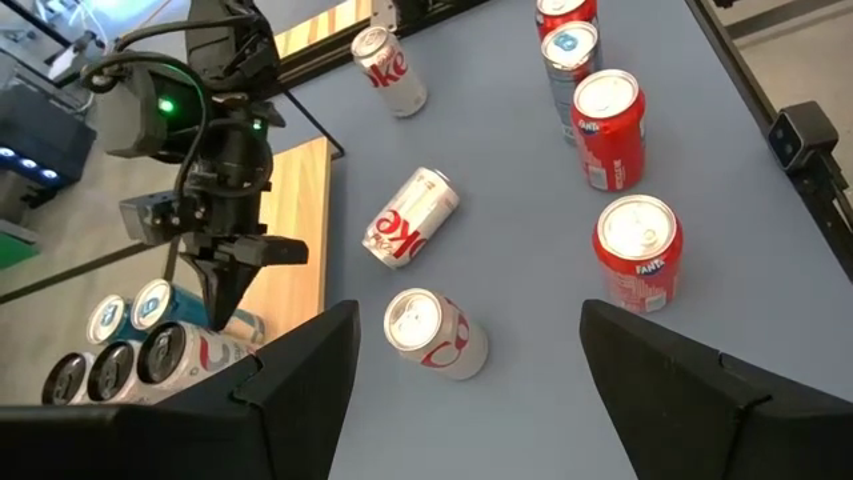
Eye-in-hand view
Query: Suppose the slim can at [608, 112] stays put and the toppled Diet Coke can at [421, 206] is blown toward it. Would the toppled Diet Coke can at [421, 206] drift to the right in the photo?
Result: Yes
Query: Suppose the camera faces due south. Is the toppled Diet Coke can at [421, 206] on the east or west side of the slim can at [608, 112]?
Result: East
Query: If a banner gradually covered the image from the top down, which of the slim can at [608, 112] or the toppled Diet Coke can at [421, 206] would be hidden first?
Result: The slim can
